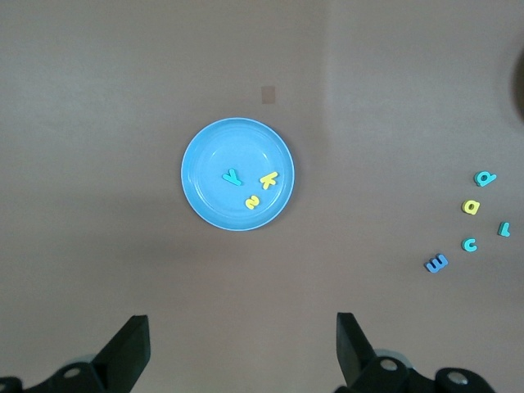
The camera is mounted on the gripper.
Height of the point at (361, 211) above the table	0.00 metres
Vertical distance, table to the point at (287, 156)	0.02 metres
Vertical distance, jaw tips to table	0.42 metres
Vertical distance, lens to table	0.58 metres
